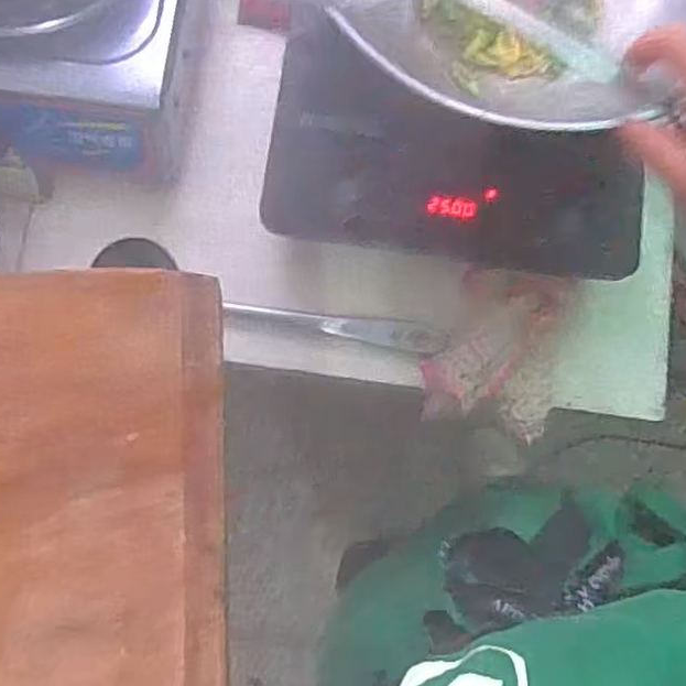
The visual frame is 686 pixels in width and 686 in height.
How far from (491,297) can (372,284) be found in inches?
4.16

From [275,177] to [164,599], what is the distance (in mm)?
374

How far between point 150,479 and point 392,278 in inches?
14.07

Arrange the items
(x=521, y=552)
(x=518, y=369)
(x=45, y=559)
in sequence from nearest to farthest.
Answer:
(x=45, y=559) < (x=521, y=552) < (x=518, y=369)

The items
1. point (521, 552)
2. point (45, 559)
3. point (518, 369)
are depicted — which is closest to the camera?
point (45, 559)

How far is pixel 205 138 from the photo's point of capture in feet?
2.223

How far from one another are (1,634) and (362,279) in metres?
0.399

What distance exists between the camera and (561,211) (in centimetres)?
57.7

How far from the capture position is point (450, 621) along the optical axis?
0.424 metres

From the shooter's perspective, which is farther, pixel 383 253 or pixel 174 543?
pixel 383 253

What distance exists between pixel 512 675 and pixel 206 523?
137 mm

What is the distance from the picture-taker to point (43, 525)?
0.297m

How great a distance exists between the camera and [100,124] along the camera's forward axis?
57.4 centimetres

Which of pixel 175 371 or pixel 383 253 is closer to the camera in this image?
pixel 175 371

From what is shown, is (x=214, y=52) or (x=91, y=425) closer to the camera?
(x=91, y=425)

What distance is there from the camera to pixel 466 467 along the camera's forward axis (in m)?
0.592

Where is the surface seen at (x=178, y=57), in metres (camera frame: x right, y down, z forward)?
(-0.144, -0.251, 0.602)

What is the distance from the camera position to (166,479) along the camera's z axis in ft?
1.000

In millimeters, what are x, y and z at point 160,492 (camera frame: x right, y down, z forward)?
(-78, 63, 304)

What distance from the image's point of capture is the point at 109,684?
0.961 ft

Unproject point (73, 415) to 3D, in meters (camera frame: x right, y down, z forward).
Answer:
(-0.115, 0.031, 0.303)

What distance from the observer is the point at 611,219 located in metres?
0.569

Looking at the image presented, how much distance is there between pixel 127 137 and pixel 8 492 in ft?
1.211
